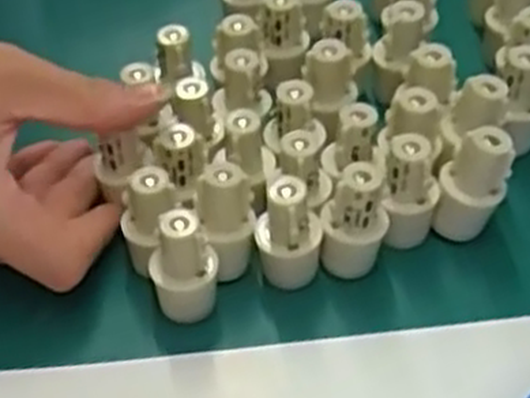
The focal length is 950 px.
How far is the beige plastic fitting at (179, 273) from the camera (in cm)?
33.4
